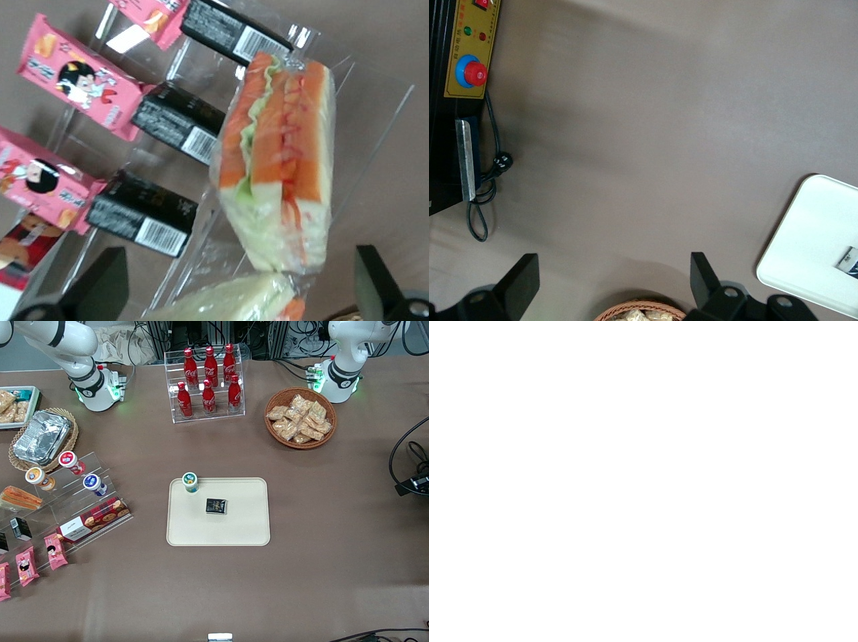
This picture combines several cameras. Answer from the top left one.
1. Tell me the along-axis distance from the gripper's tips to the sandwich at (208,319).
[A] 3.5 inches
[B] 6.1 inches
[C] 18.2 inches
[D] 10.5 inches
A
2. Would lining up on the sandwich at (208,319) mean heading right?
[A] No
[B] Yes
A
